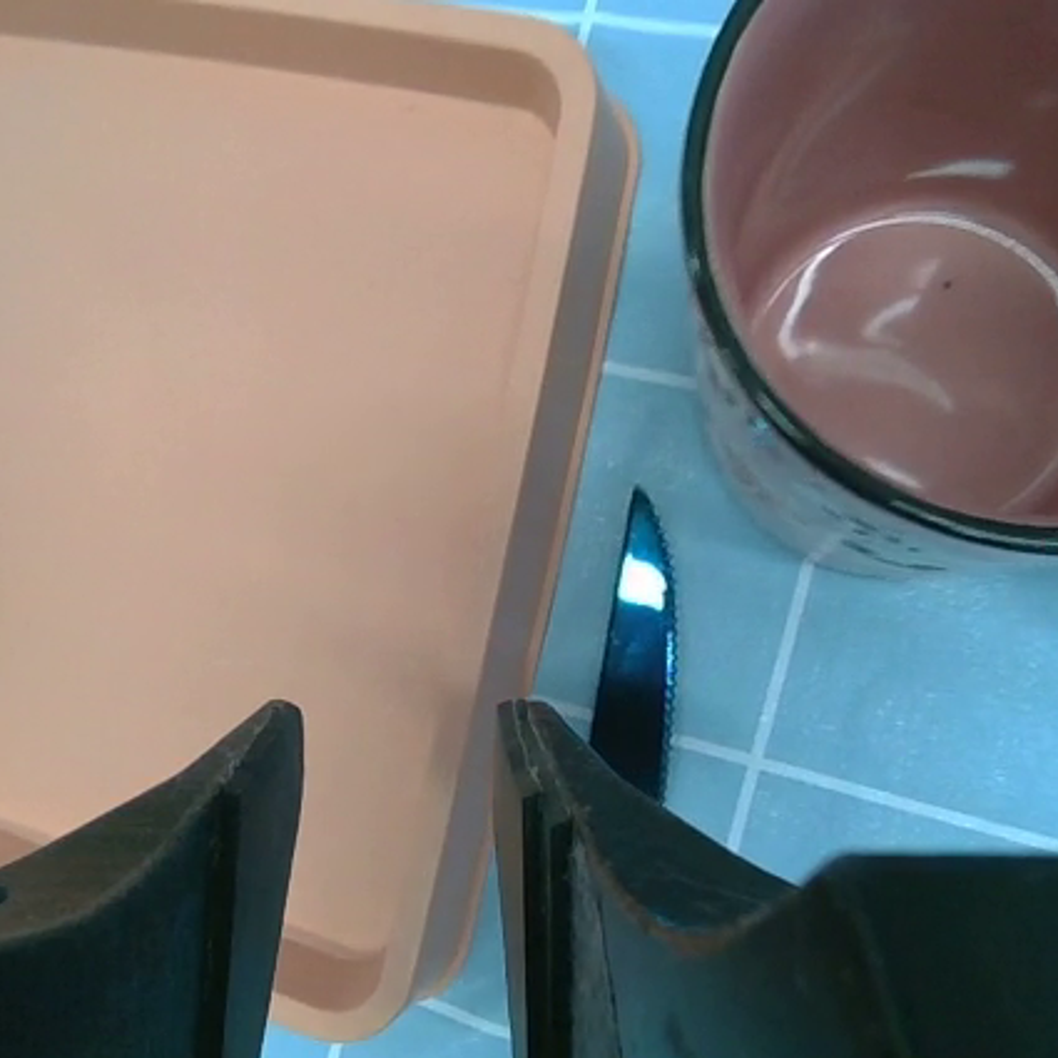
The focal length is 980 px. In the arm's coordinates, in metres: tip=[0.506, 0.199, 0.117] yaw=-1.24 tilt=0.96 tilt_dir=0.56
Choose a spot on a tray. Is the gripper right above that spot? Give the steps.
Tray: pixel (125, 359)
Where the gripper would land: (490, 698)
Offset right in the image ≈ -0.100 m
Offset up in the image ≈ 0.085 m
Image right, in the arm's axes = (cos(yaw), sin(yaw)) = (cos(-1.24), sin(-1.24)) = (0.325, -0.946)
Image up, in the arm's axes = (-sin(yaw), cos(yaw)) = (0.946, 0.325)
Move = offset right · image right + offset up · image up = -0.100 · (0.325, -0.946) + 0.085 · (0.946, 0.325) = (0.048, 0.122) m
Target = tip + move = (0.506, 0.199) + (0.048, 0.122) = (0.554, 0.321) m
Distance to move = √(0.048² + 0.122²) = 0.131 m
Lined up (within 0.02 m)? 0.131 ≥ 0.02, so no
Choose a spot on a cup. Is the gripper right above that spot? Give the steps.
Cup: pixel (964, 210)
Where the gripper would land: (490, 698)
Offset right in the image ≈ 0.098 m
Offset up in the image ≈ 0.104 m
Image right, in the arm's axes = (cos(yaw), sin(yaw)) = (cos(-1.24), sin(-1.24)) = (0.325, -0.946)
Image up, in the arm's axes = (-sin(yaw), cos(yaw)) = (0.946, 0.325)
Move = offset right · image right + offset up · image up = 0.098 · (0.325, -0.946) + 0.104 · (0.946, 0.325) = (0.130, -0.059) m
Target = tip + move = (0.506, 0.199) + (0.130, -0.059) = (0.636, 0.140) m
Distance to move = √(0.130² + (-0.059)²) = 0.143 m
Lined up (within 0.02 m)? 0.143 ≥ 0.02, so no
